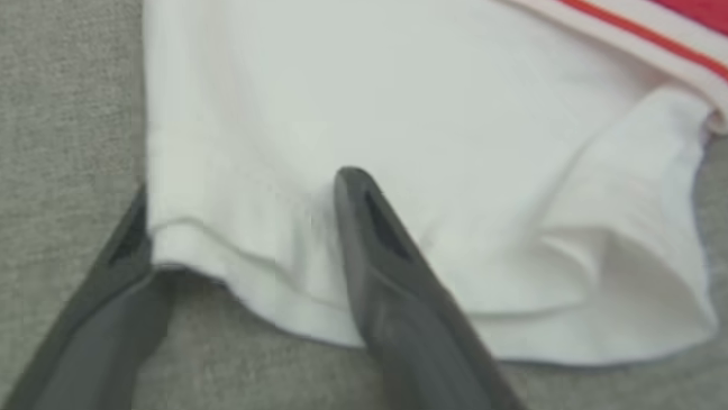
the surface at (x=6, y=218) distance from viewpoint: 9.3 cm.
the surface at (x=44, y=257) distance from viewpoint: 9.0 cm.
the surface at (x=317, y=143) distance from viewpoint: 11.2 cm.
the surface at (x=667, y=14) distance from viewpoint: 13.4 cm.
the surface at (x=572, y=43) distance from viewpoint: 13.3 cm.
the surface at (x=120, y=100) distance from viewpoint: 11.3 cm.
